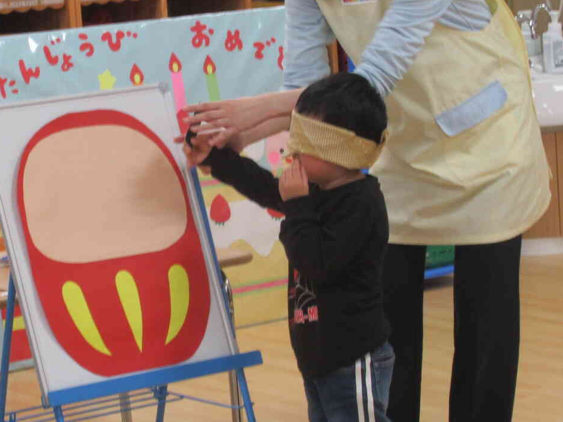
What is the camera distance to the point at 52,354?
313 centimetres

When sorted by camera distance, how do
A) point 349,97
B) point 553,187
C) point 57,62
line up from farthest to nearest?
point 553,187 > point 57,62 > point 349,97

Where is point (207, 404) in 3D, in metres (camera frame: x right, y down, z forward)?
(-0.22, 0.57, 4.46)

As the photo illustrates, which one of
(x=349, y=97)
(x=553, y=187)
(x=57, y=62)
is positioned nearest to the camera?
(x=349, y=97)

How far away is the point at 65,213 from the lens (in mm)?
3244

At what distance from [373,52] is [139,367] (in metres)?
0.82

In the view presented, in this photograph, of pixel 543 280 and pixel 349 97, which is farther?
pixel 543 280

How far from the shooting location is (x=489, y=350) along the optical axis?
3.34 meters

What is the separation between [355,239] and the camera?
2931mm

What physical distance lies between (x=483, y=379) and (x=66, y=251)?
37.5 inches

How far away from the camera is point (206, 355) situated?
3257 mm

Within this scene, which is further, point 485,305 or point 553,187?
point 553,187

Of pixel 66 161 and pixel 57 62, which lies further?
pixel 57 62

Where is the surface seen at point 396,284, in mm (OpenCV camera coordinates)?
(252, 162, 3348)

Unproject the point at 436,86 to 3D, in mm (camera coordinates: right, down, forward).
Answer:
(327, -263, 3228)

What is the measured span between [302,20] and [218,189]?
2072mm

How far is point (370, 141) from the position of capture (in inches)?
116

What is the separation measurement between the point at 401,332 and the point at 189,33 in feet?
7.08

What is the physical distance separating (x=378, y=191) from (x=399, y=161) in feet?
1.12

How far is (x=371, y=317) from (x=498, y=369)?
0.47 m

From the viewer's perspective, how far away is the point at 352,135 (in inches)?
115

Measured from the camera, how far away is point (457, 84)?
324 centimetres

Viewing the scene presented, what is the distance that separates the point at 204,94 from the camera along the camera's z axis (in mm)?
5280
